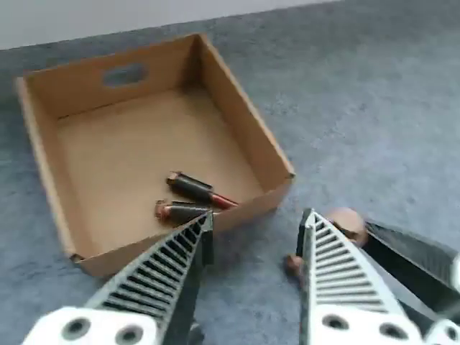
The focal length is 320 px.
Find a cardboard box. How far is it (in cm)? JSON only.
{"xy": [109, 134], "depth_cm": 36.0}
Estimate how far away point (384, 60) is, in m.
0.482
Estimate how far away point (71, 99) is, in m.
0.349
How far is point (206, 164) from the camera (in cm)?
35.0
